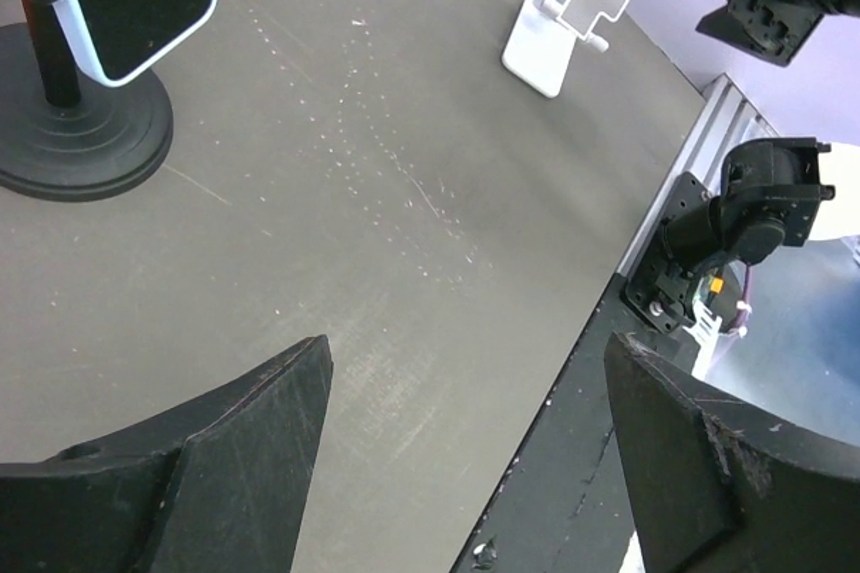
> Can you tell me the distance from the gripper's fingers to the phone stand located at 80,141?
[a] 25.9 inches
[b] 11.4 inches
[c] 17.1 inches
[b]
